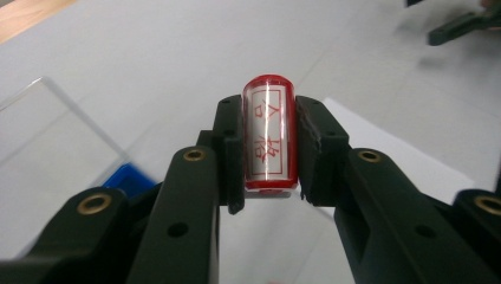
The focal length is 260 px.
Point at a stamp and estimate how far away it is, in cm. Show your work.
Location: (268, 133)
Edge pixels: (268, 75), (271, 188)
Size in pixels = √((271 − 268)² + (188 − 75)²) = 113 px
Physical size ≈ 4.7 cm
Distance = focal length × physical size / size in pixels = 260 × 4.7 / 113 = 10.8 cm
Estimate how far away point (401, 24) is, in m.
0.33
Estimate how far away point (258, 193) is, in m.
0.10
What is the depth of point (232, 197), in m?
0.09
